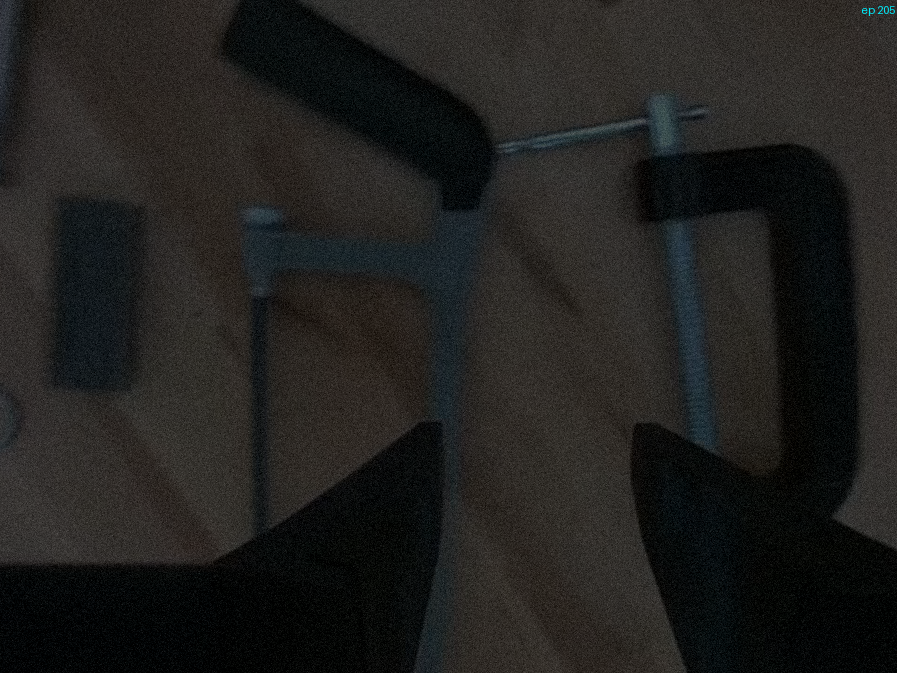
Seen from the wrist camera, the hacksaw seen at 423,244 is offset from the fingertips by 3.2 cm left.
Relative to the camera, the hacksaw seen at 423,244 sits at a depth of 21.4 cm.
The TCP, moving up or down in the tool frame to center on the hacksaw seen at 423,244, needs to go 1.2 cm up.
